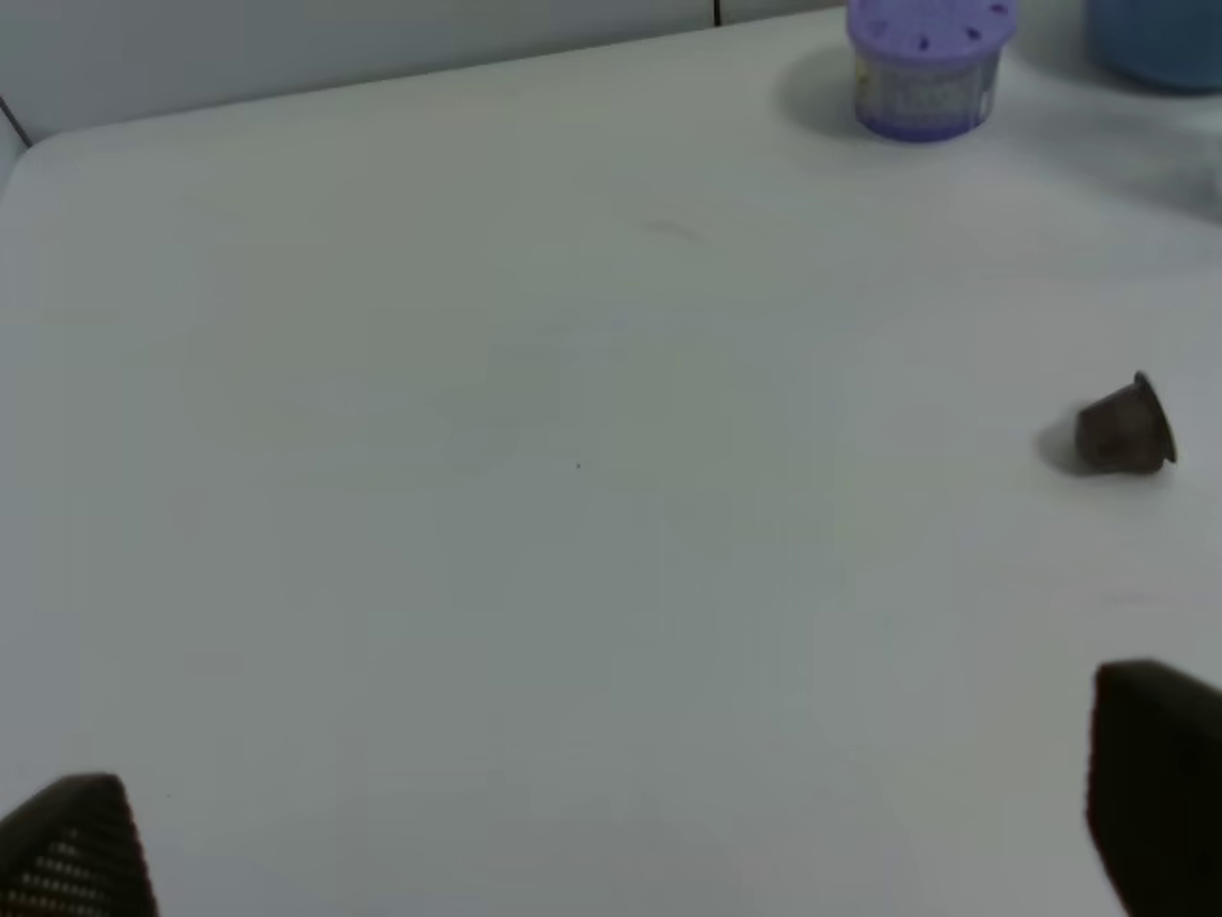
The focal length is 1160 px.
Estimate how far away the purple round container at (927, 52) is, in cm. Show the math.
Physical size ≈ 6.1 cm
Edges: (858, 71), (995, 71)
Apparent size = 995 − 858 = 137 px
Depth = focal length × physical size ÷ apparent size = 1160 × 6.1 ÷ 137 = 51.6 cm
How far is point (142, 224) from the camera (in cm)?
60.2
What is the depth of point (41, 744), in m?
0.41
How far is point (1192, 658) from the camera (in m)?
0.38
